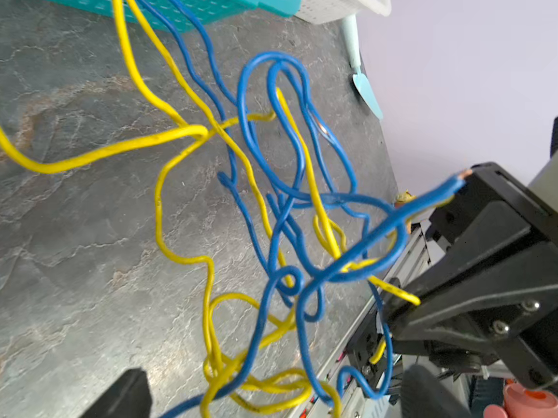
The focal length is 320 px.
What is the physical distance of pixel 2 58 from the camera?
17.9 cm

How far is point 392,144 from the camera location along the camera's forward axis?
67.9 cm

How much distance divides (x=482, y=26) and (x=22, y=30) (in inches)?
26.56

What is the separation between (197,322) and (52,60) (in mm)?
193

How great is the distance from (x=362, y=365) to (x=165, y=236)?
303mm

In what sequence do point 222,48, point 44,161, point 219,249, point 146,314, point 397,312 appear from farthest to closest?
point 222,48, point 219,249, point 146,314, point 44,161, point 397,312

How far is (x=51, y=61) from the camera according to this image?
199mm

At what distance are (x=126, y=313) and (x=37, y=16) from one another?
184mm

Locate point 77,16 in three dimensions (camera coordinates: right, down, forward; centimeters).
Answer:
(-13.8, -12.4, 21.6)

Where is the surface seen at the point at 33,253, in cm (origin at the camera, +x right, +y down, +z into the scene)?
(-13.6, 2.3, 17.6)

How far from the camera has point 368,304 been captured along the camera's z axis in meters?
0.473

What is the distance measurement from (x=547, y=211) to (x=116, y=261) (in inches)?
9.63

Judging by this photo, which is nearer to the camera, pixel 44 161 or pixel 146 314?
pixel 44 161

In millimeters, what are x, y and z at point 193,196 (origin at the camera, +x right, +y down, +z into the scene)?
(-71, -10, 266)

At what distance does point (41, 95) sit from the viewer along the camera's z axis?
19.1 centimetres

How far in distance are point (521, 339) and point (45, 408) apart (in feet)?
0.803

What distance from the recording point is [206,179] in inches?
11.01

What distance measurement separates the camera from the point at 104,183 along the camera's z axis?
0.696ft

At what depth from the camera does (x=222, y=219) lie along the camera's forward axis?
11.28 inches

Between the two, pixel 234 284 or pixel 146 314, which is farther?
pixel 234 284

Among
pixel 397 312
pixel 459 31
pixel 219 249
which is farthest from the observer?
pixel 459 31

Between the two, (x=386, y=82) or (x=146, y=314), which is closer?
(x=146, y=314)

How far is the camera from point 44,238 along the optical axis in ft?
0.595
